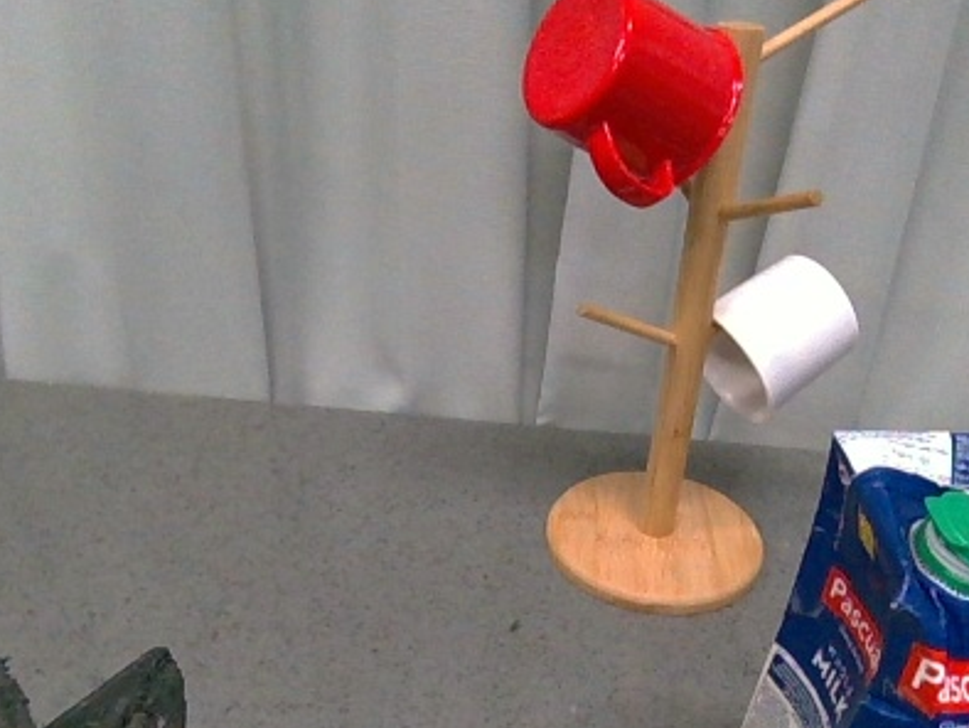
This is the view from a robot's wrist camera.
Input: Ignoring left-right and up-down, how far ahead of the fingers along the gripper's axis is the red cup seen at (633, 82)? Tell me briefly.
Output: 35.2 cm ahead.
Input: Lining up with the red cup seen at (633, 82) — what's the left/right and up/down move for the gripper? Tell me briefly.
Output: I'd say 4.7 cm right and 1.8 cm up.
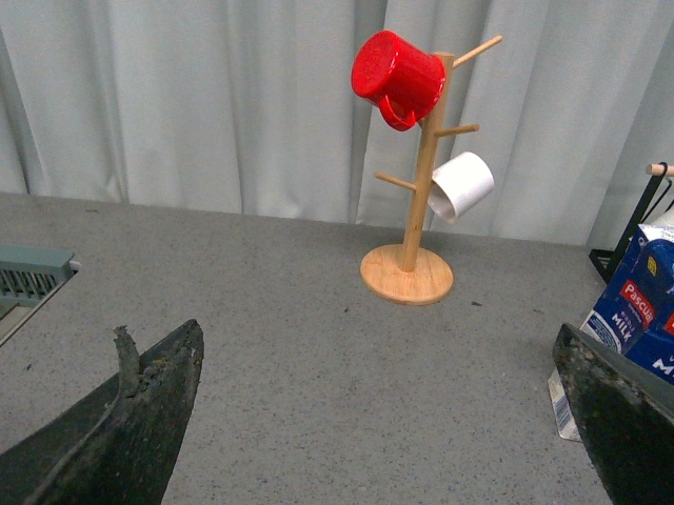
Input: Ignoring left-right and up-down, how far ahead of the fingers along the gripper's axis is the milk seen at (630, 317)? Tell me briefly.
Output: 19.3 cm ahead.
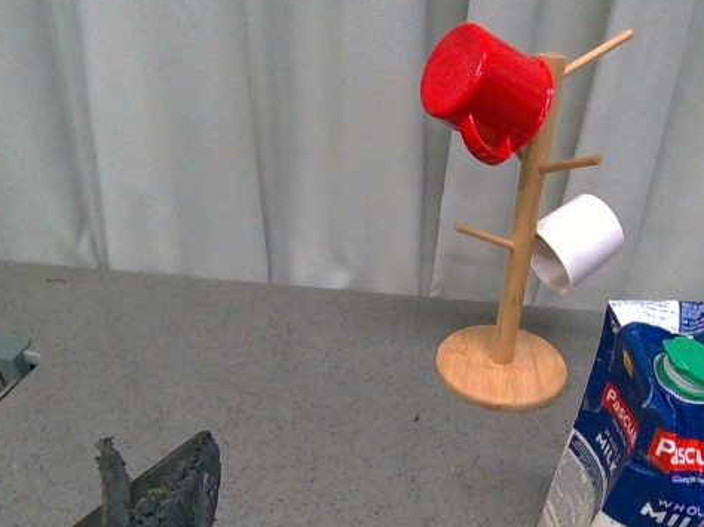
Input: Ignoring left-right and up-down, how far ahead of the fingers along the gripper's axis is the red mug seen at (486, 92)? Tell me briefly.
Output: 35.3 cm ahead.
